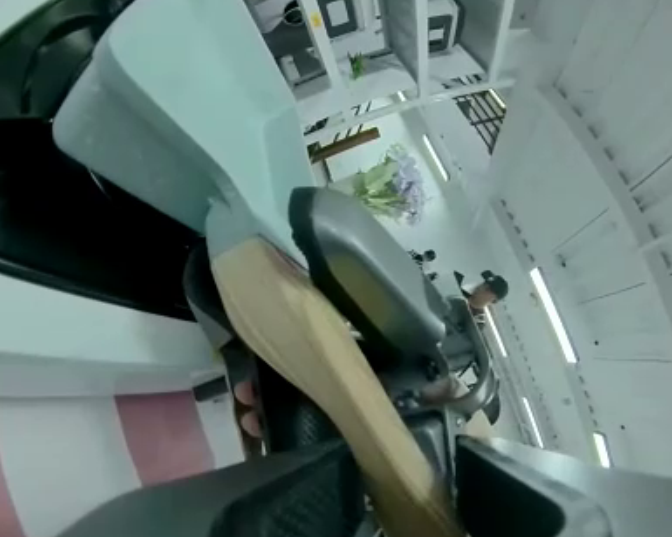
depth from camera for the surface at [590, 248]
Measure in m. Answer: It's roughly 1.87 m from the lens.
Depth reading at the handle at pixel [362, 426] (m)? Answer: The handle at pixel [362, 426] sits about 0.09 m away.
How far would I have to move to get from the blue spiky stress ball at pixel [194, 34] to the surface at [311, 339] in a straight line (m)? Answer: No blue spiky stress ball in view, so I can't say.
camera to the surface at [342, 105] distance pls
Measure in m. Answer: Its depth is about 1.25 m.
